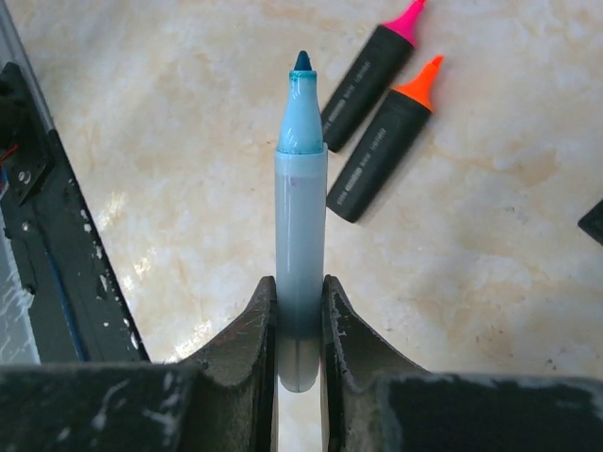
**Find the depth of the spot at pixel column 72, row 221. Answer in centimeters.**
39.6 cm

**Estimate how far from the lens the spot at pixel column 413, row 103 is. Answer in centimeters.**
21.1 cm

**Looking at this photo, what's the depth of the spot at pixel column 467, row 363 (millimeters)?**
191 mm

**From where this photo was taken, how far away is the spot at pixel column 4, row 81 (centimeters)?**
51.0 cm

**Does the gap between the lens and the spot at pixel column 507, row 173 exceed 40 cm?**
nope

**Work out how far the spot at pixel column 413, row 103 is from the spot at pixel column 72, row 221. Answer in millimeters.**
340 mm

